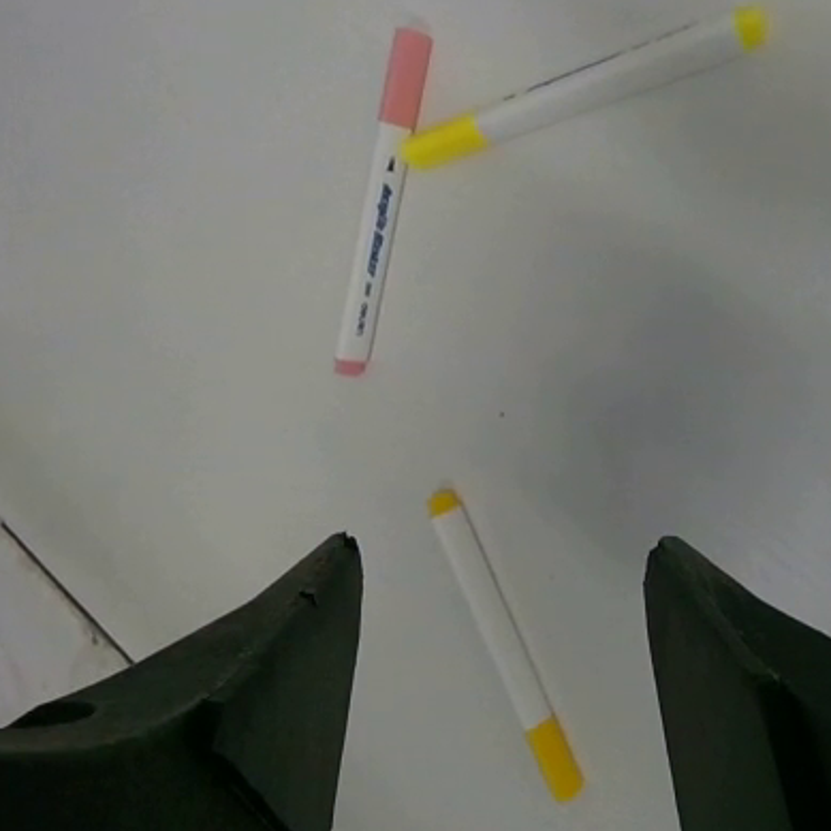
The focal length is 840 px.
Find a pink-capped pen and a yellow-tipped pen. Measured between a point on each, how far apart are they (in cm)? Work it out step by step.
Pink-capped pen: pixel (372, 208), depth ≈ 30.0 cm
Yellow-tipped pen: pixel (505, 646), depth ≈ 31.1 cm
Offset in the image plane ≈ 16.6 cm
Depth offset = 31.1 - 30.0 = 1.1 cm
Straight-line distance = √(offset in the image plane² + depth offset²) = √(16.6² + 1.1²) = 16.6 cm
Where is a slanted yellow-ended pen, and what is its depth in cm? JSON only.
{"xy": [579, 88], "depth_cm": 26.0}
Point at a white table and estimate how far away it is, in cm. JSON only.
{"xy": [142, 37], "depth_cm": 34.0}
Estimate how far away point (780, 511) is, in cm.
26.0
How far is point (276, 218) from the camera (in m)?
0.326
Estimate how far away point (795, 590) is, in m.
0.262
